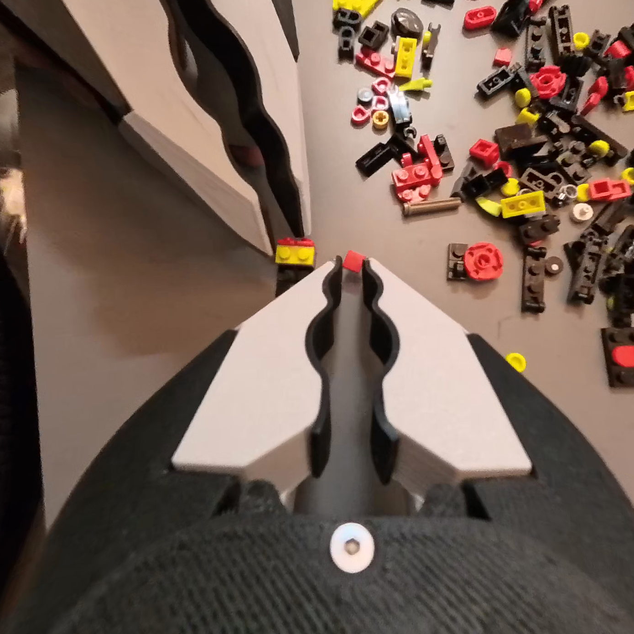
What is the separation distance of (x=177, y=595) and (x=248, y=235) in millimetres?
112

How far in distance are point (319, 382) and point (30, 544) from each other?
218mm

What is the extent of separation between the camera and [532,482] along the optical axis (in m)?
0.06

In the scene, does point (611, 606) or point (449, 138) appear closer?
point (611, 606)

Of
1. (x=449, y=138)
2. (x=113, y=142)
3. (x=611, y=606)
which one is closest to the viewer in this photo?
(x=611, y=606)

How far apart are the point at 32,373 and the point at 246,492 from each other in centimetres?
17.7

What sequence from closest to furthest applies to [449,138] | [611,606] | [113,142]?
[611,606], [449,138], [113,142]

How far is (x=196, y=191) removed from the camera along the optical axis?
0.412ft

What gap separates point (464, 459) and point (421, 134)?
0.15 m

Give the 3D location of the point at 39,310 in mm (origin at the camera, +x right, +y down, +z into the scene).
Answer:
(-123, -4, 180)

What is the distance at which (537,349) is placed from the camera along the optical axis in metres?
0.15

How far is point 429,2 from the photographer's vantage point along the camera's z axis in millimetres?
174

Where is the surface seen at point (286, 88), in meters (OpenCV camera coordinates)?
(-0.010, -0.085, 0.131)

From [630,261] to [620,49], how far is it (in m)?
0.10

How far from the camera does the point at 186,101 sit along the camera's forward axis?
0.11 metres

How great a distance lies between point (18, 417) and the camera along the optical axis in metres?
0.18

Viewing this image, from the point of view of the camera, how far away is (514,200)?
0.14 meters

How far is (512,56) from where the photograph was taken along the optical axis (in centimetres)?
16.4

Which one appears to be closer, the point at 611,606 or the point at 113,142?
the point at 611,606

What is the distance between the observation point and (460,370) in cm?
8.1

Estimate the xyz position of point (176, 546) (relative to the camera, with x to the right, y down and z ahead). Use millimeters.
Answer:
(-18, 31, 54)

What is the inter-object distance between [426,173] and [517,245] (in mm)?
52

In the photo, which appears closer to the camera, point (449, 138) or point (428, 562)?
point (428, 562)
